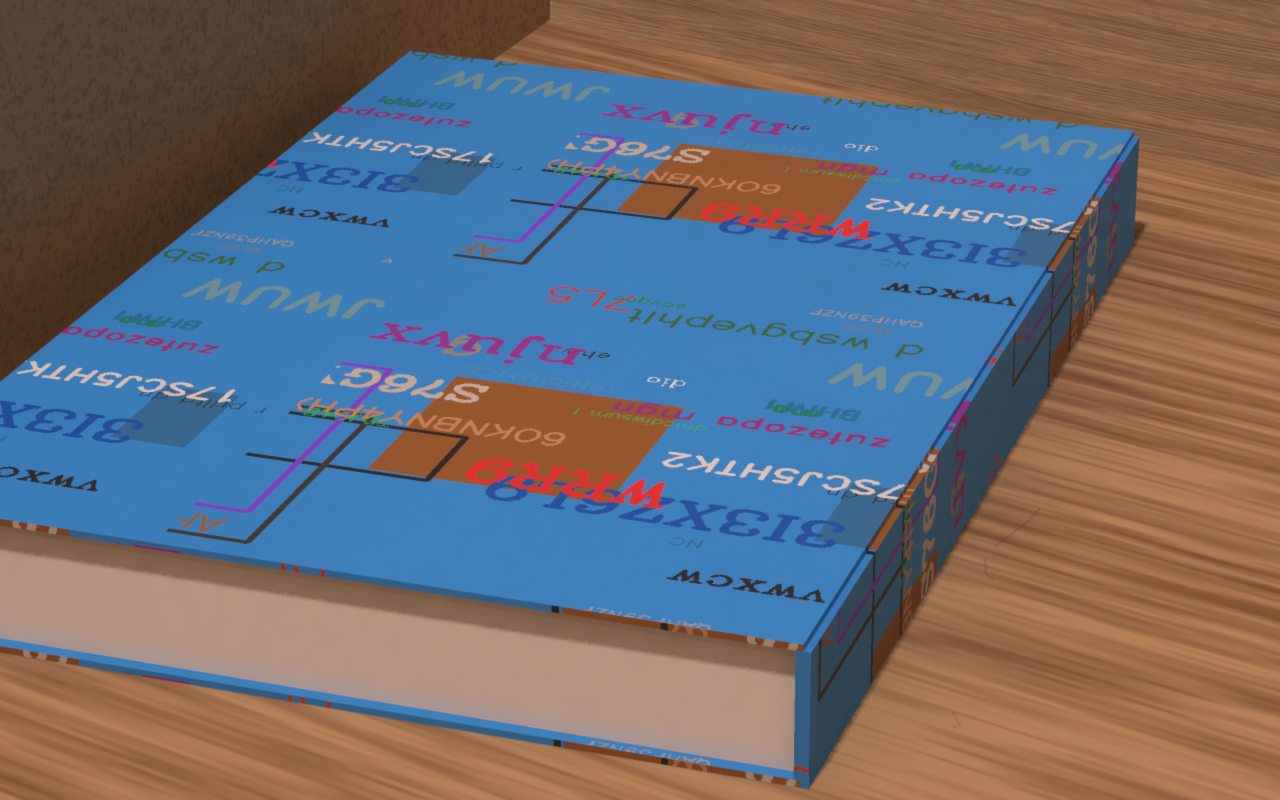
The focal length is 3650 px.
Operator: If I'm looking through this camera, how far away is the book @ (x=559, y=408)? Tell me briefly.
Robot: 51.5 centimeters, roughly.
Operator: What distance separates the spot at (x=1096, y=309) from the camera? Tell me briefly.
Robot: It's roughly 59.9 centimeters from the lens.
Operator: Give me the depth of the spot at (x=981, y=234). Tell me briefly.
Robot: It's about 57.5 centimeters away.
